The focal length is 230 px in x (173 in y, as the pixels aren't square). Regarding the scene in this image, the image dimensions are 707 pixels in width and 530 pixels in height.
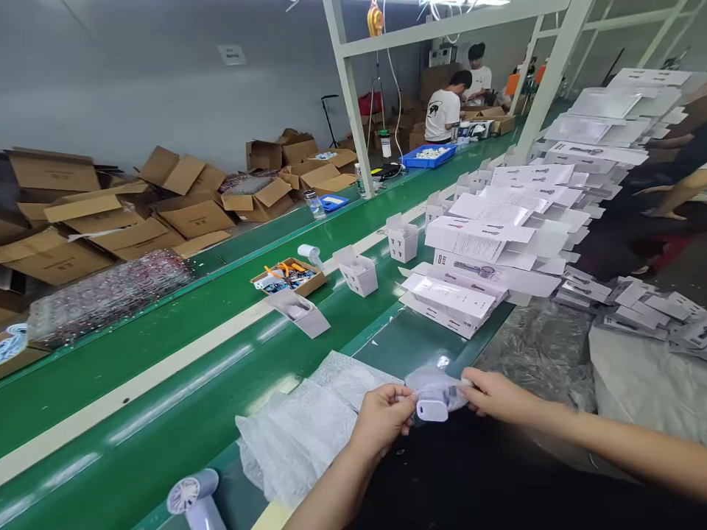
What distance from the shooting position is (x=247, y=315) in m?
0.816

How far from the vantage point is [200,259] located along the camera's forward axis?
1133 millimetres

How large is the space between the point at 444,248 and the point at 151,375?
37.32 inches

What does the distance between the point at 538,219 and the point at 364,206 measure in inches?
42.74

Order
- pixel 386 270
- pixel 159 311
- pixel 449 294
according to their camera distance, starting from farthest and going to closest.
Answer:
pixel 159 311, pixel 386 270, pixel 449 294

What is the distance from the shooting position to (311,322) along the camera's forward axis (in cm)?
64.0

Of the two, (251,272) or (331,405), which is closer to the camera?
(331,405)

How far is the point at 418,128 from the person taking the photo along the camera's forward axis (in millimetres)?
3445

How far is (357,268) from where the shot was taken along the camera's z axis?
0.690 metres

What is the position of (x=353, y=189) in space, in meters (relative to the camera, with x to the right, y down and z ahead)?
(0.004, -0.682, 1.583)

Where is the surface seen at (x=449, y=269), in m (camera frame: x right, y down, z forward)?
(0.241, 0.014, 0.563)

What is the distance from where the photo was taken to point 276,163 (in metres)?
3.829

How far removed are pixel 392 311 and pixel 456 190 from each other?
751mm

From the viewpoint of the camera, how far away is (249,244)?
119.3cm

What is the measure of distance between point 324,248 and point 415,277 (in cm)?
94.1

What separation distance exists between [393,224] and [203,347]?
31.63 inches

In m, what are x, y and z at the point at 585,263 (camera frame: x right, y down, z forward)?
(1.829, -0.020, 1.689)

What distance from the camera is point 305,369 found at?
629 millimetres

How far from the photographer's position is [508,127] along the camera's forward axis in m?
2.017

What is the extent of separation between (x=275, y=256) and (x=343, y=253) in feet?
2.175

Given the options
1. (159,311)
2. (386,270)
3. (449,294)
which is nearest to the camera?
(449,294)

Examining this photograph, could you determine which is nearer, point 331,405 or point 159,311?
point 331,405

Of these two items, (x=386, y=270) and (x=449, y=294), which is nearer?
(x=449, y=294)
